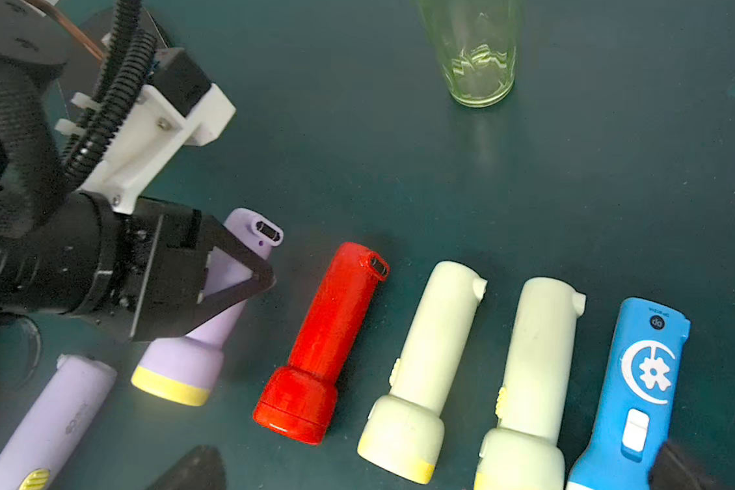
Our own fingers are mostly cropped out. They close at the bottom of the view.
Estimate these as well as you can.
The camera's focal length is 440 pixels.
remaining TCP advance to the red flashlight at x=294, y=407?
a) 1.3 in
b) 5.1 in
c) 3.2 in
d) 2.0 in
b
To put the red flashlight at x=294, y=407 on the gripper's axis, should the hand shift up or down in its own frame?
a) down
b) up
a
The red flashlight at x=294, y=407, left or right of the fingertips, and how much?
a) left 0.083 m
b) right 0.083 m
a
